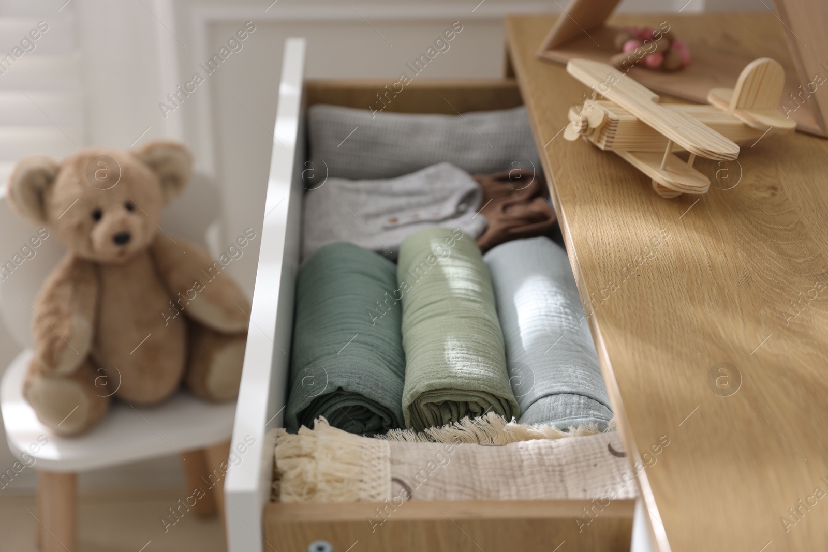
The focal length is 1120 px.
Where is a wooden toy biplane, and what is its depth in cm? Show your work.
Pixel: (677, 122)
Opposite edges: (565, 128), (794, 121)
Apparent size = √((794 - 565)² + (128 - 121)²) = 229 px
Actual size ≈ 21.5 cm
Depth = focal length · actual size / apparent size = 1120 · 21.5 / 229 = 105.2 cm
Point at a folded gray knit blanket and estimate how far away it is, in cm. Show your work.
Pixel: (416, 142)
Opposite edges: (310, 142), (533, 140)
Apparent size = √((533 - 310)² + (142 - 140)²) = 223 px
Actual size ≈ 27.7 cm
Depth = focal length · actual size / apparent size = 1120 · 27.7 / 223 = 139.1 cm
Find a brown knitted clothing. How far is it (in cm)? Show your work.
Pixel: (514, 207)
Opposite edges: (484, 252), (536, 174)
Apparent size = √((536 - 484)² + (252 - 174)²) = 94 px
Actual size ≈ 10.9 cm
Depth = focal length · actual size / apparent size = 1120 · 10.9 / 94 = 129.9 cm
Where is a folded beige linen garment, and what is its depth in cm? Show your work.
Pixel: (451, 465)
Opposite edges: (277, 465), (627, 465)
Apparent size = 627 - 277 = 350 px
Actual size ≈ 28.5 cm
Depth = focal length · actual size / apparent size = 1120 · 28.5 / 350 = 91.2 cm
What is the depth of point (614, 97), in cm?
105.0
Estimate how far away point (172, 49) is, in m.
1.691
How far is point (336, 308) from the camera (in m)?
1.099
